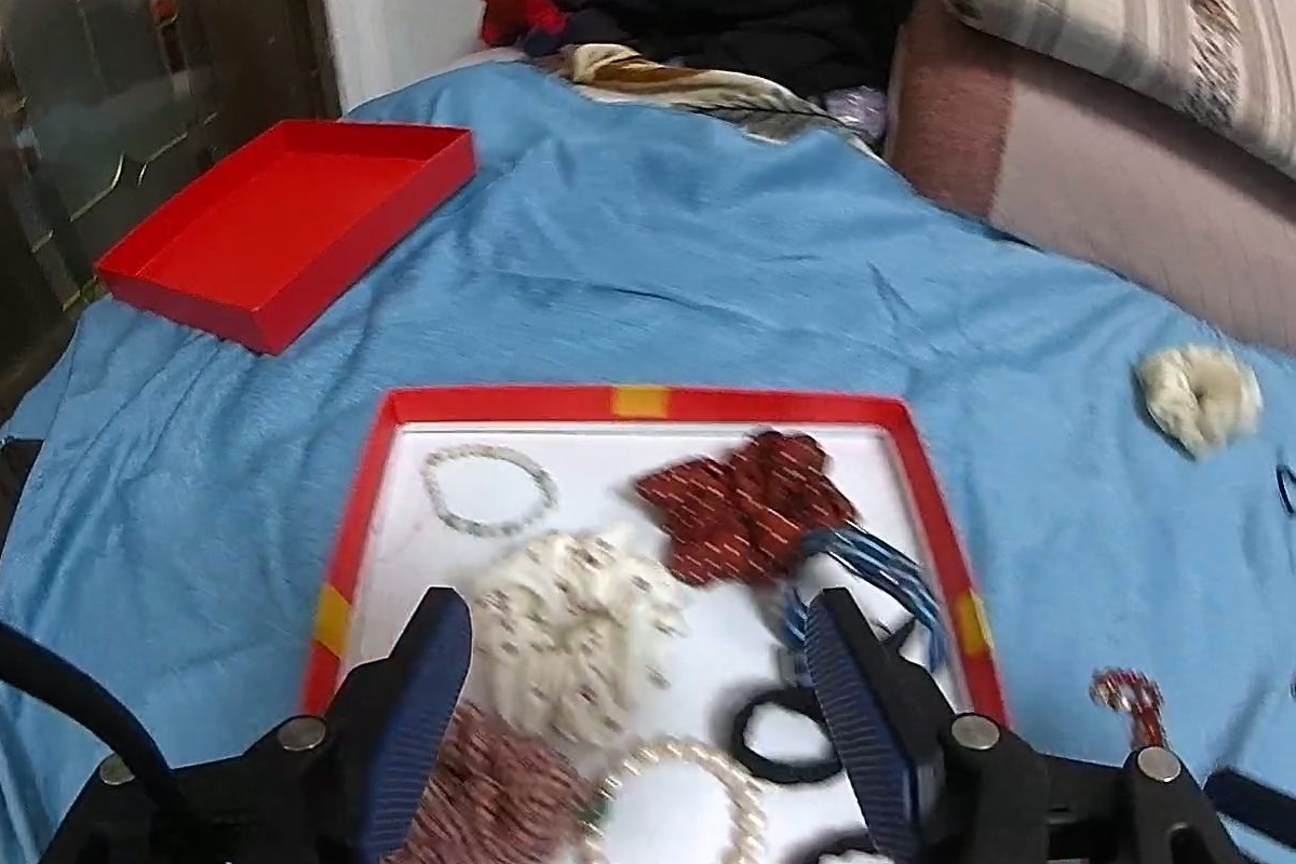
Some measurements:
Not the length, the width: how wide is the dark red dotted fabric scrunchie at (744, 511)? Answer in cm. 7.7
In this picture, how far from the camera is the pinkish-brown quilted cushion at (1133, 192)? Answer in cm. 47.1
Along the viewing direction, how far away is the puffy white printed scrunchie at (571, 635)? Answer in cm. 22.5
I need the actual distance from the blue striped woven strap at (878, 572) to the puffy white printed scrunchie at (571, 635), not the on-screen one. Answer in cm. 11.0
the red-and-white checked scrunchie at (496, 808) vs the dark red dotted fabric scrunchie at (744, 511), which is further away dark red dotted fabric scrunchie
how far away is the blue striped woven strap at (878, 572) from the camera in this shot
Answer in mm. 220
